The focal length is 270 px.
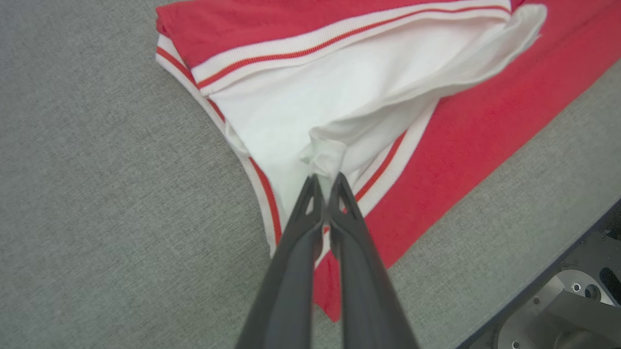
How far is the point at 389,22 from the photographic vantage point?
0.502ft

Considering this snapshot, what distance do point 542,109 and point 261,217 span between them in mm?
189

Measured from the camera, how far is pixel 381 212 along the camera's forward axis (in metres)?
0.15

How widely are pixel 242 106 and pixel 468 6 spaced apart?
14.8cm

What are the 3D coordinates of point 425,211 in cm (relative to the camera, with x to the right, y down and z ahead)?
(6.8, 2.2, 15.6)

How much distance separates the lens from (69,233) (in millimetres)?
152

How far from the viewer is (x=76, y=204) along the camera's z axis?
153 mm

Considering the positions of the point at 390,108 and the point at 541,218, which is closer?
the point at 390,108

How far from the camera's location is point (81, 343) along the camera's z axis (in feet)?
0.49

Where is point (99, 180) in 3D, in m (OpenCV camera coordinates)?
(-0.123, 0.003, 0.154)

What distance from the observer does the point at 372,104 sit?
5.67 inches

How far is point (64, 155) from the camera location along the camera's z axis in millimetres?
155

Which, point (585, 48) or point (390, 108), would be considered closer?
point (390, 108)

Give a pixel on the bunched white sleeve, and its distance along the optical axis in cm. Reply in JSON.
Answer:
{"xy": [348, 112], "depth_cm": 14.8}

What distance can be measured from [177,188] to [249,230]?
48 mm

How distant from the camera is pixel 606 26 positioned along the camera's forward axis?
165 mm

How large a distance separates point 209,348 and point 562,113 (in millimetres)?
263

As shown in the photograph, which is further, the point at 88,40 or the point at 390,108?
the point at 88,40
